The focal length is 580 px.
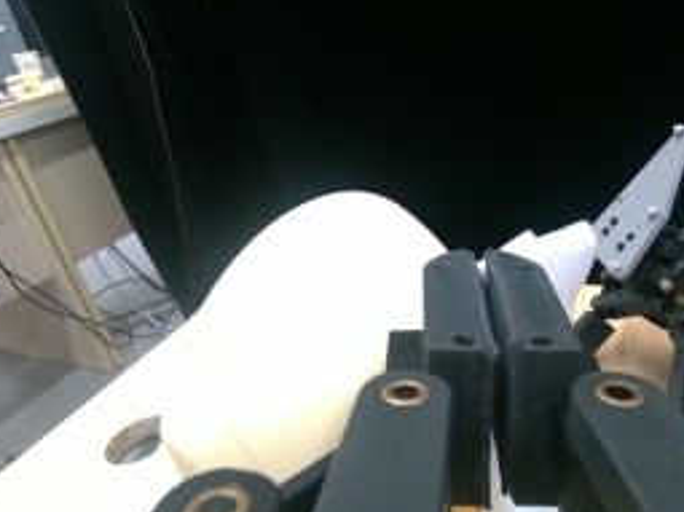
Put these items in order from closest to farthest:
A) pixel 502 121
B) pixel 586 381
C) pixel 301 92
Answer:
pixel 586 381 < pixel 502 121 < pixel 301 92

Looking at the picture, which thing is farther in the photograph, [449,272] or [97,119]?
[97,119]

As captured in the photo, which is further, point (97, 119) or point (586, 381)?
point (97, 119)

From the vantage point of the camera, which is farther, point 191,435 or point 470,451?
point 191,435

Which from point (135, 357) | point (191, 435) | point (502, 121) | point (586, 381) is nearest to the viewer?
point (586, 381)

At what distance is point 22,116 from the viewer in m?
1.47

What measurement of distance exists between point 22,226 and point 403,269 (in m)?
1.57

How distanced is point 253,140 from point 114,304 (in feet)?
3.23

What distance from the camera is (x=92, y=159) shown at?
5.320ft

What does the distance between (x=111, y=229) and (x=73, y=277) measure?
0.17 m

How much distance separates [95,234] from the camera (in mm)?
1644

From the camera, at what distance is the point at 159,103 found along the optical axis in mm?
1255

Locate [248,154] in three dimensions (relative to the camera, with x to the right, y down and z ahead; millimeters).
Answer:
(-204, -227, 1345)

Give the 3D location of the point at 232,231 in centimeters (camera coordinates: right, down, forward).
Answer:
(-25.1, -5.6, 141.4)

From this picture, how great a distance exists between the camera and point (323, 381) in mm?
93

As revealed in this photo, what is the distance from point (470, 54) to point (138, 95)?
2.289ft

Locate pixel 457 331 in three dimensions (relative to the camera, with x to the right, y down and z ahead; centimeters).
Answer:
(1.7, 1.1, 8.3)

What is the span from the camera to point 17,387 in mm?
1745

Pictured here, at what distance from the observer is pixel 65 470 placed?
0.43 metres

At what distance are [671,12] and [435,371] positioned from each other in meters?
0.76

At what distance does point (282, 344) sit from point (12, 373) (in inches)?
77.68

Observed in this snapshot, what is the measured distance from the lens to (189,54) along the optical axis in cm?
128.3

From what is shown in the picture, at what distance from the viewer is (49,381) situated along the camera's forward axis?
68.22 inches
